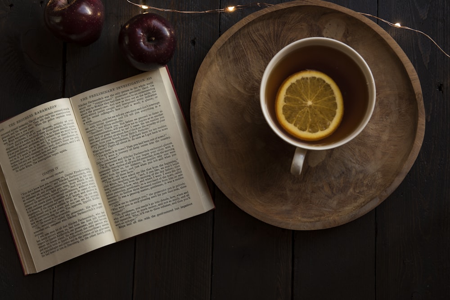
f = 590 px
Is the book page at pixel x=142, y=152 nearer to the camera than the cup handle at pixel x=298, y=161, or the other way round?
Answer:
cup handle
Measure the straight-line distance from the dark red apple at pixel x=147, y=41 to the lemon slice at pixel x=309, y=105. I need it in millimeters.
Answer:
189
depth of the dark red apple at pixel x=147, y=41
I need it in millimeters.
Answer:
644
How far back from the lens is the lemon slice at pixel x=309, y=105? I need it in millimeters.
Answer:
605
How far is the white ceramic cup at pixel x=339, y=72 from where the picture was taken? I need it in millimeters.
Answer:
604
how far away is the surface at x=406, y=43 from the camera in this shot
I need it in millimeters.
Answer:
668
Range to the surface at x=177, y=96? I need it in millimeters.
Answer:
666
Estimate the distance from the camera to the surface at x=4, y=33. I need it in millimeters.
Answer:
682
